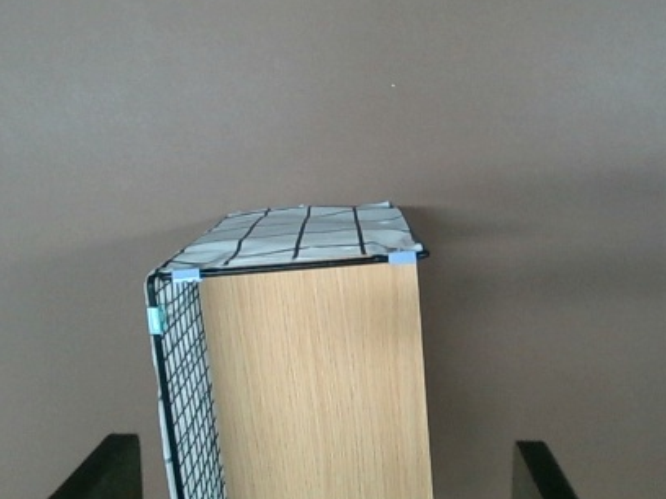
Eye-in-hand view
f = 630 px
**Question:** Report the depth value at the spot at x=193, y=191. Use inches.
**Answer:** 23 in

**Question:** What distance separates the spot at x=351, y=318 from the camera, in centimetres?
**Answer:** 40 cm

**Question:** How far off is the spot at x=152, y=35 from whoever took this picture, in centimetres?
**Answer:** 55 cm

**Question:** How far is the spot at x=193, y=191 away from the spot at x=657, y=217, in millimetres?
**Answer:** 423 mm

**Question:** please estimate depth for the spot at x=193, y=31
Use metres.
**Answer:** 0.55 m

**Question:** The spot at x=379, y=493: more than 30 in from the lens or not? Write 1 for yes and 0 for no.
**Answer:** 0

